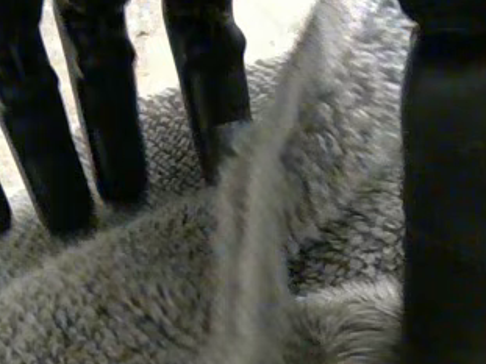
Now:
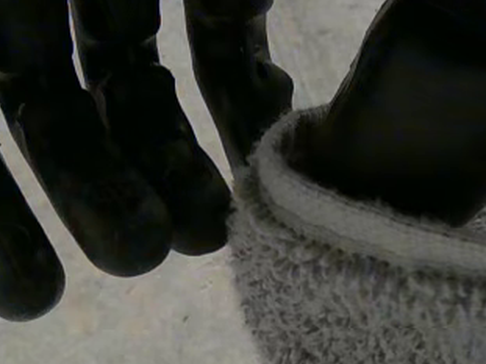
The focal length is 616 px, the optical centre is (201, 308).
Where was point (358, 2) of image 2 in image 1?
out of view
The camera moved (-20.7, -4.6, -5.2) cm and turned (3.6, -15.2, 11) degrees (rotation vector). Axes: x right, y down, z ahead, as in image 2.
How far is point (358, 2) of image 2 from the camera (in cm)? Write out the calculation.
Same point in image 1: out of view, so can't triangulate
Depth by eye ≈ 64.4 cm
